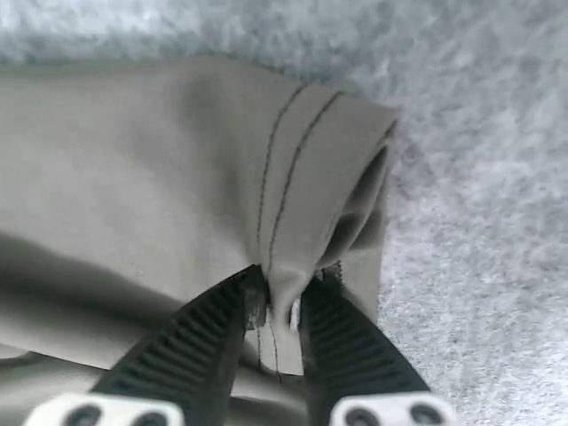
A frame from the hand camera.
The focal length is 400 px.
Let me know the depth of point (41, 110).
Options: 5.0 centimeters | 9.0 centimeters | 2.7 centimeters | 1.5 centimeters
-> 9.0 centimeters
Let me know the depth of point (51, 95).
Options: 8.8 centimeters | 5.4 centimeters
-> 8.8 centimeters
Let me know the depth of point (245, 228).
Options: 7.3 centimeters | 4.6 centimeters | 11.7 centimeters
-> 11.7 centimeters
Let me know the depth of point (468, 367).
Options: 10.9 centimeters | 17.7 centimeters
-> 17.7 centimeters
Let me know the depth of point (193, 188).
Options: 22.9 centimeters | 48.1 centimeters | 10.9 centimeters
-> 10.9 centimeters
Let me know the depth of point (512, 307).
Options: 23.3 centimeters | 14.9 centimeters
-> 14.9 centimeters
